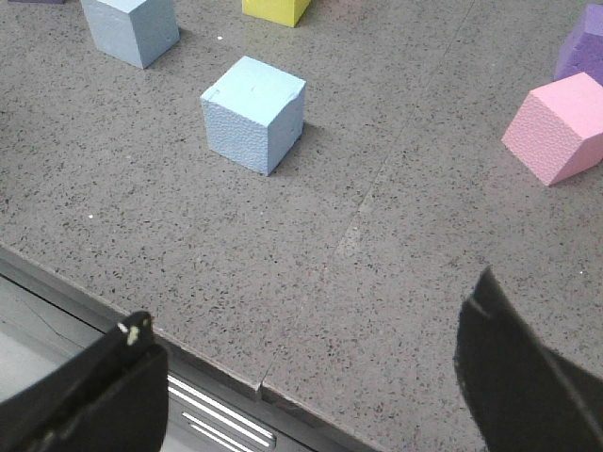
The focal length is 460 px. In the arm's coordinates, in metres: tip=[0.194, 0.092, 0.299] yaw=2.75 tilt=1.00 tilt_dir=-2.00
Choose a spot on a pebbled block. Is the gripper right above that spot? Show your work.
Pebbled block: at (253, 114)
Going straight down, the gripper lands: below the picture
Offset right in the picture: about -0.031 m
Offset up in the picture: about 0.224 m
Picture right, in the arm's axes = (cos(yaw), sin(yaw)) = (cos(2.75), sin(2.75)) = (-0.924, 0.382)
Picture up, in the arm's axes = (-sin(yaw), cos(yaw)) = (-0.382, -0.924)
Move = offset right * picture right + offset up * picture up = -0.031 * (-0.924, 0.382) + 0.224 * (-0.382, -0.924) = (-0.057, -0.219) m
New position = tip + move = (0.194, 0.092) + (-0.057, -0.219) = (0.137, -0.127) m
Length of the move = sqrt((-0.057)^2 + (-0.219)^2) = 0.226 m
Lined up (within 0.02 m)? 0.226 >= 0.02, so no
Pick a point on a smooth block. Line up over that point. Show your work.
Smooth block: at (132, 28)
Going straight down, the gripper lands: below the picture
Offset right in the picture: about -0.146 m
Offset up in the picture: about 0.345 m
Picture right, in the arm's axes = (cos(yaw), sin(yaw)) = (cos(2.75), sin(2.75)) = (-0.924, 0.382)
Picture up, in the arm's axes = (-sin(yaw), cos(yaw)) = (-0.382, -0.924)
Move = offset right * picture right + offset up * picture up = -0.146 * (-0.924, 0.382) + 0.345 * (-0.382, -0.924) = (0.003, -0.375) m
New position = tip + move = (0.194, 0.092) + (0.003, -0.375) = (0.197, -0.283) m
Length of the move = sqrt(0.003^2 + (-0.375)^2) = 0.375 m
Already lined up (within 0.02 m)? 0.375 >= 0.02, so no
